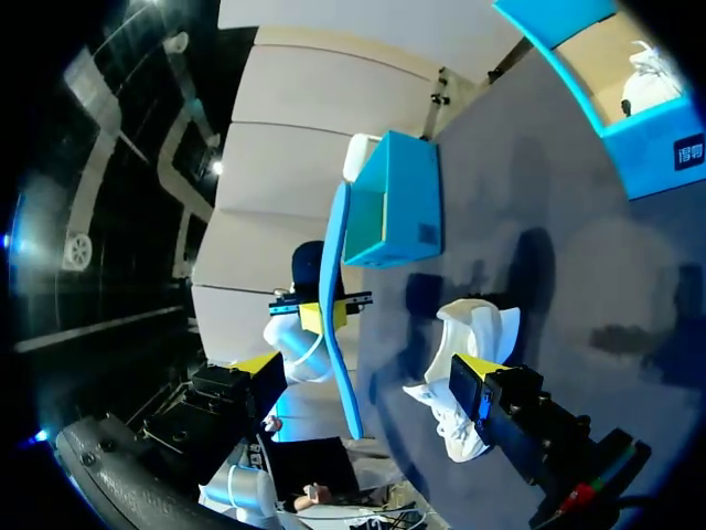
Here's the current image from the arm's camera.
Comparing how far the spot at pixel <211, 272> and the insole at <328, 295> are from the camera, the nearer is the insole at <328, 295>.
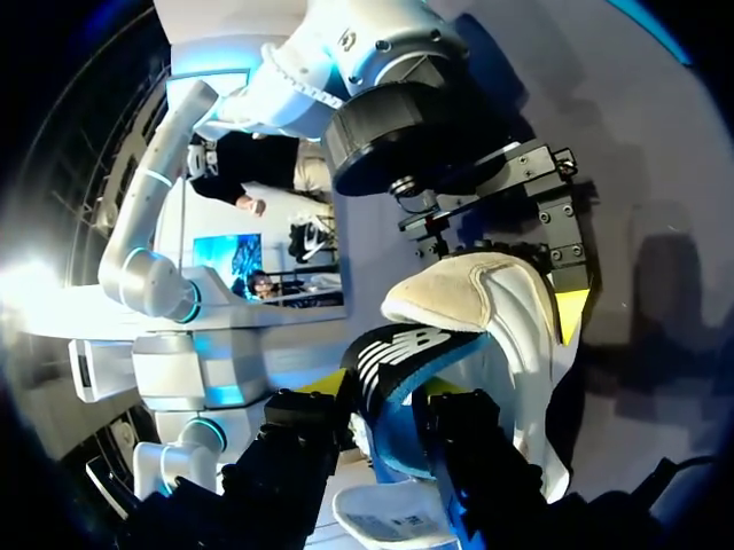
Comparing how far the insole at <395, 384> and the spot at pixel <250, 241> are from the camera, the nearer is the insole at <395, 384>.
